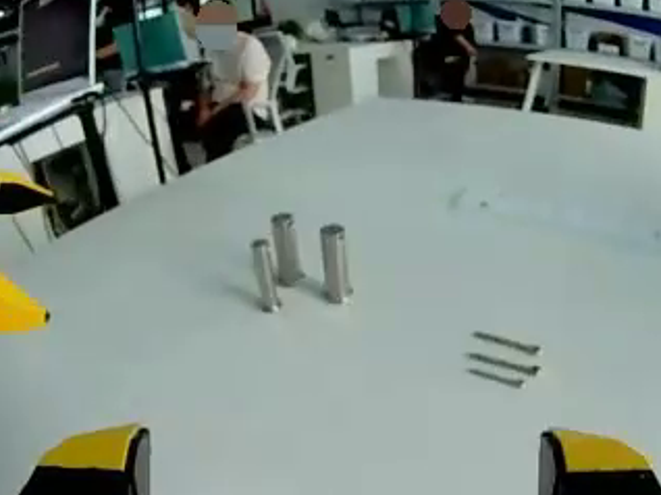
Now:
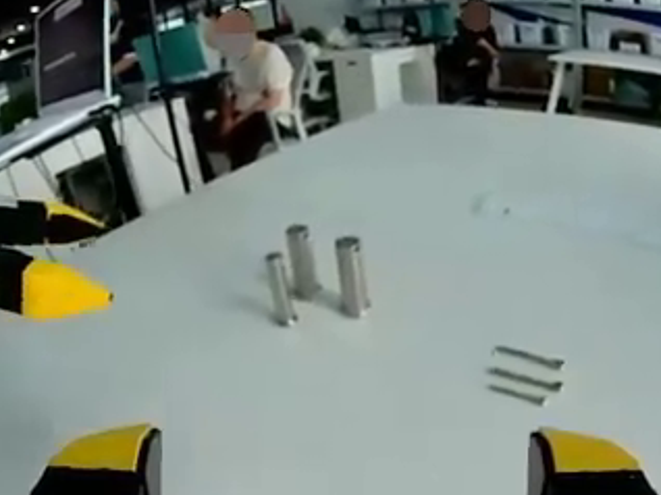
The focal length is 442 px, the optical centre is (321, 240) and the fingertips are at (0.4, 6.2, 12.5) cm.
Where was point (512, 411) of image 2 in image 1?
[492, 395]
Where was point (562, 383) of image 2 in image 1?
[539, 368]
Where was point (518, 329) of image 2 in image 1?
[496, 318]
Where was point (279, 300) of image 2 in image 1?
[264, 287]
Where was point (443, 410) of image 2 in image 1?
[426, 394]
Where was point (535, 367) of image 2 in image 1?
[513, 352]
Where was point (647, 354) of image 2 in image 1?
[621, 344]
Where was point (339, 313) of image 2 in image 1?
[323, 299]
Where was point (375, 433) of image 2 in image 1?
[360, 416]
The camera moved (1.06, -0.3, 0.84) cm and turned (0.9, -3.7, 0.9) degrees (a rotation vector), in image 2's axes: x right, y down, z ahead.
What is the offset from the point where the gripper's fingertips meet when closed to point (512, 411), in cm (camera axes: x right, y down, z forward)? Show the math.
In image 1: (492, 395)
Lens distortion: too large to triangulate
Depth ≈ 24.4 cm
Right of the camera ≈ 11.9 cm
Down from the camera ≈ 10.7 cm
Offset = (right, down, depth) − fingertips = (11.9, 10.7, 24.4) − (0.4, 6.2, 12.5) = (11.5, 4.5, 11.9) cm
Between the fingers? no
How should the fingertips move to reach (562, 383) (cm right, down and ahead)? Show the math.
In image 1: (539, 368)
Lens distortion: too large to triangulate
Depth ≈ 25.1 cm
Right of the camera ≈ 16.0 cm
Down from the camera ≈ 9.5 cm
Offset = (right, down, depth) − fingertips = (16.0, 9.5, 25.1) − (0.4, 6.2, 12.5) = (15.6, 3.3, 12.6) cm
Between the fingers? no
